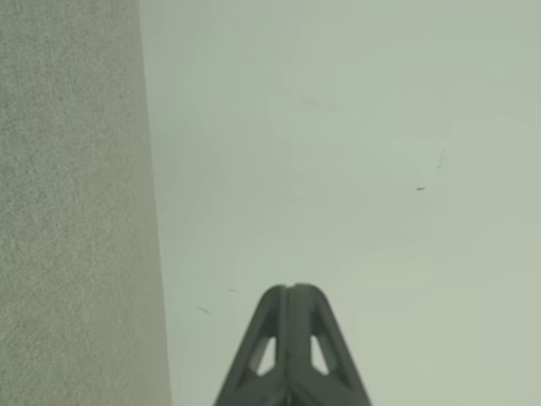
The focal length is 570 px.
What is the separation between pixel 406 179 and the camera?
0.596 m

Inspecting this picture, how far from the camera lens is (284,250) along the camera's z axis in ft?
2.138

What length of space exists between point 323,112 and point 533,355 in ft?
1.264

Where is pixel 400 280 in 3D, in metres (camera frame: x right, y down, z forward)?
(0.150, 0.091, 0.646)

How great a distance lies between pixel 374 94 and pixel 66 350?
1.373 ft

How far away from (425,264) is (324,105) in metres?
0.215

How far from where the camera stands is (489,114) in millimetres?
557

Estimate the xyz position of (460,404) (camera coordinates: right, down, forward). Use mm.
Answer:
(242, 258, 696)

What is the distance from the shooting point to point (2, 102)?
179 mm

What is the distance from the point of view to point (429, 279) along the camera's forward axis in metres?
0.641

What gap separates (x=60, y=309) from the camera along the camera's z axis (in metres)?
0.225

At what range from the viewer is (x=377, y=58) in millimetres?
550

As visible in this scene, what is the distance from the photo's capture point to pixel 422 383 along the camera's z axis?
27.32 inches

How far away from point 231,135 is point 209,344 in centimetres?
28.7

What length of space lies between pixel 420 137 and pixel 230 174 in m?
0.206

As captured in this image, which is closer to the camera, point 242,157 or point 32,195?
point 32,195

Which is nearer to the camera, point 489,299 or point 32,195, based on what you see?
point 32,195

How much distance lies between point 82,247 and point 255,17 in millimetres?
369

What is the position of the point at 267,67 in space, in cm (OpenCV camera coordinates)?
(-0.4, -13.4, 56.7)

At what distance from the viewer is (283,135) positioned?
594 mm
